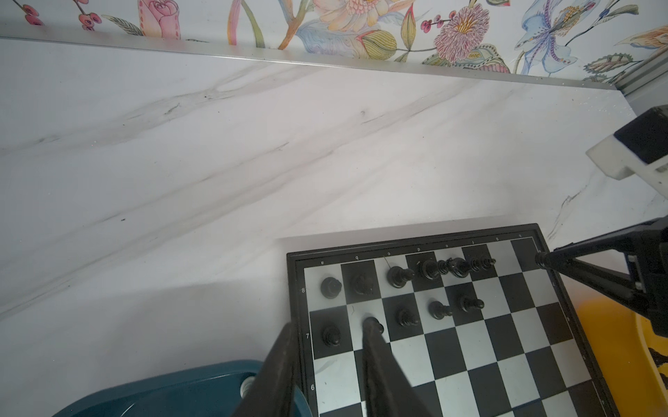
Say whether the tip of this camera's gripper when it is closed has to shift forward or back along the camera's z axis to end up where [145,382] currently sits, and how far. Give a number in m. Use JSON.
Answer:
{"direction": "forward", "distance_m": 0.043}

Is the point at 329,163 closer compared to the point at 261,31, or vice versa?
the point at 329,163

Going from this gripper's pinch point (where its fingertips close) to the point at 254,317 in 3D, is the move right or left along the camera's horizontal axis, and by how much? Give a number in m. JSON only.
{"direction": "left", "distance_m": 0.070}

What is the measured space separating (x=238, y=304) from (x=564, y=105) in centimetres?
62.2

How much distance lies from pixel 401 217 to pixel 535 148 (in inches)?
11.12

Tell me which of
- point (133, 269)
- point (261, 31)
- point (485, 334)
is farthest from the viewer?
point (261, 31)

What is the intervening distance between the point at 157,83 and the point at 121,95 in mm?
39

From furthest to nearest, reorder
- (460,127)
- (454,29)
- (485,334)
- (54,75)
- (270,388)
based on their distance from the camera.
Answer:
(454,29) → (460,127) → (54,75) → (485,334) → (270,388)

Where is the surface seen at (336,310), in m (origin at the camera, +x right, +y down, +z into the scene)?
(0.005, 0.093, 0.216)

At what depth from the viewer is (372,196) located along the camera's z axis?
28.8 cm

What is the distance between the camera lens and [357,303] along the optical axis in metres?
0.222

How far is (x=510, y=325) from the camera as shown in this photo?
9.68 inches

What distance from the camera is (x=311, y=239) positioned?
0.254 meters

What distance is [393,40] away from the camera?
384 millimetres

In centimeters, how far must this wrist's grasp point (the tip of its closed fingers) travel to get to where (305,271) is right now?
13.1

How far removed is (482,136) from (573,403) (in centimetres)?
31.3

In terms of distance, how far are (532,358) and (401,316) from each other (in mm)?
148

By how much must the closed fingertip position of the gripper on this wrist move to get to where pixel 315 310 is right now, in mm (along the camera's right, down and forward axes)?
(-13, 40, 118)

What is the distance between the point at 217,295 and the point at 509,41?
1.948 ft

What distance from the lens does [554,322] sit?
258 mm

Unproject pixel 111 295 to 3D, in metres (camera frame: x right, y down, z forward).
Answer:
(-0.190, 0.075, 0.202)

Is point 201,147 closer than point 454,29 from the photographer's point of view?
Yes

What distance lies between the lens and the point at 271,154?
0.920 ft

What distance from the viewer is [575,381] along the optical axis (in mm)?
240

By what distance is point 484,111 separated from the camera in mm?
386

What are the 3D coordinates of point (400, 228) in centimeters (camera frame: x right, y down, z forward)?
(8.4, 2.9, 28.0)

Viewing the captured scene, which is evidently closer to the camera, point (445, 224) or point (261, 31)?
point (445, 224)
